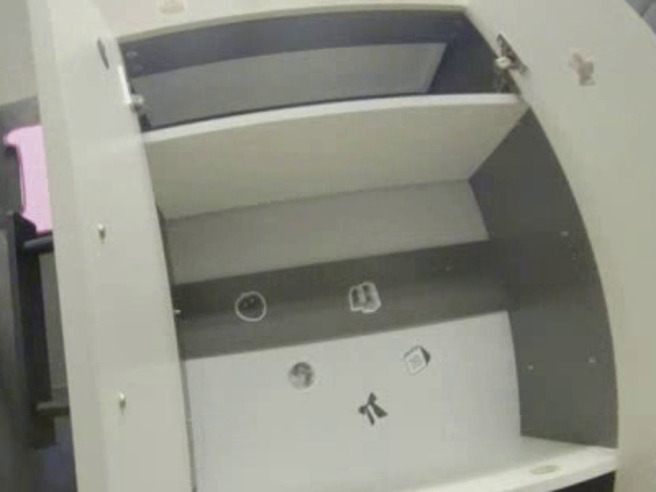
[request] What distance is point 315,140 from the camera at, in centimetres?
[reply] 77 cm
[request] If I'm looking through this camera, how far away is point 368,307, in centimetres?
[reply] 87 cm
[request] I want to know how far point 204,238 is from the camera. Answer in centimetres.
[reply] 89 cm
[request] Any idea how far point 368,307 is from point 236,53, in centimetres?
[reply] 52 cm
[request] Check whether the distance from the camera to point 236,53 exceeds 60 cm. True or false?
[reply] true
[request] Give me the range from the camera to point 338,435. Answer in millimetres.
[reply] 780 mm
